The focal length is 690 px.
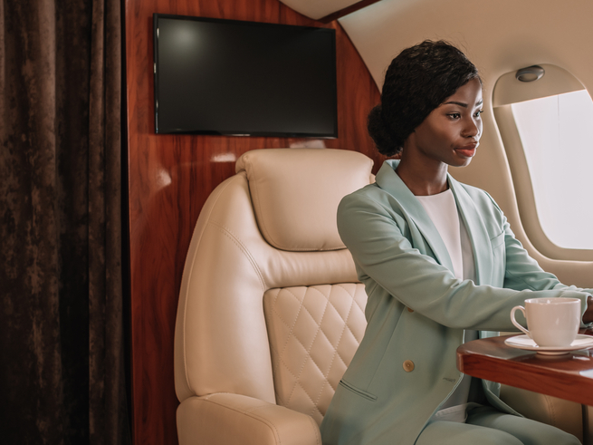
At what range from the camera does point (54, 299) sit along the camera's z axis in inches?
81.3

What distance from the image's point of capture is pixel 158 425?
84.0 inches

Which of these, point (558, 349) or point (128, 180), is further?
point (128, 180)

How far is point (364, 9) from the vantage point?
2.37m

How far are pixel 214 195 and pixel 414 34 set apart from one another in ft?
2.91

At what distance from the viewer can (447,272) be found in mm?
1350

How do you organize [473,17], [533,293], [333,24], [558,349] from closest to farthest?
1. [558,349]
2. [533,293]
3. [473,17]
4. [333,24]

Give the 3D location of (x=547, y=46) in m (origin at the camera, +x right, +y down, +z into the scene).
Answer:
(0.71, -0.50, 1.92)

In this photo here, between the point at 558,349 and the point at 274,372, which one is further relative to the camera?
the point at 274,372

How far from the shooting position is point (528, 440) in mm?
1398

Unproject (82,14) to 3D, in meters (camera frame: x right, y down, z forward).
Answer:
(-0.67, -0.65, 2.15)

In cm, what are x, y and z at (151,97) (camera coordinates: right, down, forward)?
(-45, -39, 213)

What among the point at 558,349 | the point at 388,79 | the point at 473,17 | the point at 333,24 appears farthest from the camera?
the point at 333,24

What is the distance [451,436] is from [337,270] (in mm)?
786

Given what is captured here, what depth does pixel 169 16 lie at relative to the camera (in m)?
2.13

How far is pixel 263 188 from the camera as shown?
1957 mm

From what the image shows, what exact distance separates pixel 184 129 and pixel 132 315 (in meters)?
0.59

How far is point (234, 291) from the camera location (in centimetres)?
186

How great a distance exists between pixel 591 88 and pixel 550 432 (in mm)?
988

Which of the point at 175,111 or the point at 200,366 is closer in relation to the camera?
the point at 200,366

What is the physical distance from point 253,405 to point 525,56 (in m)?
1.29

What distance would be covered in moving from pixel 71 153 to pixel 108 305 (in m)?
0.49

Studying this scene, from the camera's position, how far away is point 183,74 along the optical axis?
2154 millimetres
